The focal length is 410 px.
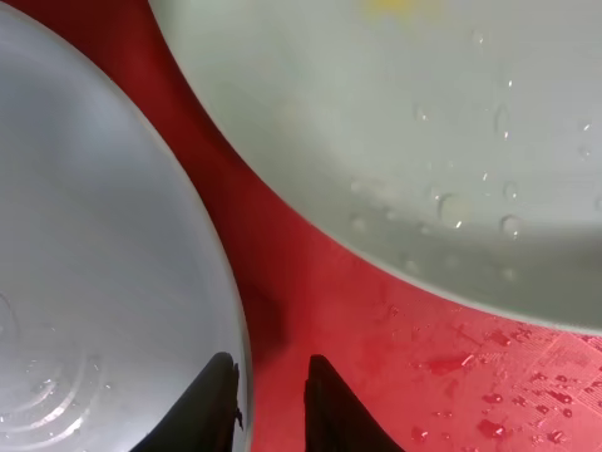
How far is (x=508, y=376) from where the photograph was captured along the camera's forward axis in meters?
0.107

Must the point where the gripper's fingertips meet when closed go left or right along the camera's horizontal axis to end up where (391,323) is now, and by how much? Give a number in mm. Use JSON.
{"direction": "right", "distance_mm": 32}

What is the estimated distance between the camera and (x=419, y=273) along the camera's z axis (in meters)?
0.085

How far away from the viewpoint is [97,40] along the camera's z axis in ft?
0.334

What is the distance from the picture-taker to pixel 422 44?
0.089 m

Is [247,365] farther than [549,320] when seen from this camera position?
Yes

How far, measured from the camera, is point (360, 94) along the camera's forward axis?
0.093m

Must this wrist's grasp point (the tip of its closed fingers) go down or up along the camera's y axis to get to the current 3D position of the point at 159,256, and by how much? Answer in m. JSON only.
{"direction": "up", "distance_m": 0.026}

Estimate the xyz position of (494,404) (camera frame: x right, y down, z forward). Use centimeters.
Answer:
(5.0, 4.6, 10.9)

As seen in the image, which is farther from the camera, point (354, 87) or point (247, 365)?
point (247, 365)

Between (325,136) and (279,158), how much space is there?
1.4 cm

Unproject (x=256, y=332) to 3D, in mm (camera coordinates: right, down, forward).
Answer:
(-13, 30, 113)

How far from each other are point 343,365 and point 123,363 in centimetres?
6.4

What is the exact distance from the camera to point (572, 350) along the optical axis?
10.4 centimetres

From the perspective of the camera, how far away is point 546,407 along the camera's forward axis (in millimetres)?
108

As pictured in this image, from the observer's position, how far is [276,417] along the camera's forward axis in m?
0.118

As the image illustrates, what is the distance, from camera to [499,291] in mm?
86

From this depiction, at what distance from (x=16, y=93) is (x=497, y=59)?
0.383ft

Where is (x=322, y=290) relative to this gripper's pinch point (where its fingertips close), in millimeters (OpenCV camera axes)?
(14, -17, 14)

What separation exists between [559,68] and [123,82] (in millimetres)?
100

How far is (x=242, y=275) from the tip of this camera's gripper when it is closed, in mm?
27

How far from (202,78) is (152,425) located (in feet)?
0.334

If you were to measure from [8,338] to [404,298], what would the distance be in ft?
0.392

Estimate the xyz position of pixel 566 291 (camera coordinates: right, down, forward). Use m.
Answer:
(0.053, 0.013, 0.085)

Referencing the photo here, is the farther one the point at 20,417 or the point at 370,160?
the point at 20,417
